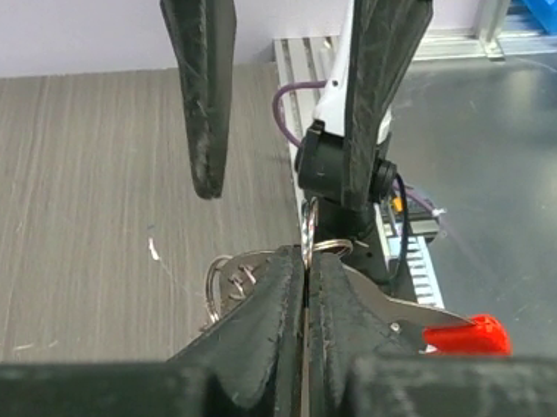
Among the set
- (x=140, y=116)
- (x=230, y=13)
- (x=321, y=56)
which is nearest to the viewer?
(x=230, y=13)

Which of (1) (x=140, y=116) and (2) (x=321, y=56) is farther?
(2) (x=321, y=56)

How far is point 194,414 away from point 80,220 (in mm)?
677

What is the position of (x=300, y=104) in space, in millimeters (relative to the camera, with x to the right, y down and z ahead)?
(28, -128, 782)

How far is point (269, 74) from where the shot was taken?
827 millimetres

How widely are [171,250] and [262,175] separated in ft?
0.45

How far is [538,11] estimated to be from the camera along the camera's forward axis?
2.849ft

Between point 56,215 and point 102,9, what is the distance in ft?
0.90

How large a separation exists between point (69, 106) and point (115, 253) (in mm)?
236

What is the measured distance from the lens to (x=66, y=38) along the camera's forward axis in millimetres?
816

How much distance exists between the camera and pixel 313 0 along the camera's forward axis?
814 mm

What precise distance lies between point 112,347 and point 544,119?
566 millimetres

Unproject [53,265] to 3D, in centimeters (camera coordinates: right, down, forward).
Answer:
(-22.4, 5.6, 65.1)

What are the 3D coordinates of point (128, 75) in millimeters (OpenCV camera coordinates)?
(-192, -172, 824)

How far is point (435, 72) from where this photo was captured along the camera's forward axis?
0.83m

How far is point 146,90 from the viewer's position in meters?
0.81

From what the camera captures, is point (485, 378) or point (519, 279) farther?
point (519, 279)

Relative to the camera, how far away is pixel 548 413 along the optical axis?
0.108 feet

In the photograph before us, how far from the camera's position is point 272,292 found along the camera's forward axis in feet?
0.37

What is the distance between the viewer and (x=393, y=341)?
0.09 metres

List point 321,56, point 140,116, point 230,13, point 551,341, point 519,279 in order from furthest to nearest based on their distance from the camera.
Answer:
point 321,56
point 140,116
point 519,279
point 551,341
point 230,13

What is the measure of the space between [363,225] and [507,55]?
1.246ft
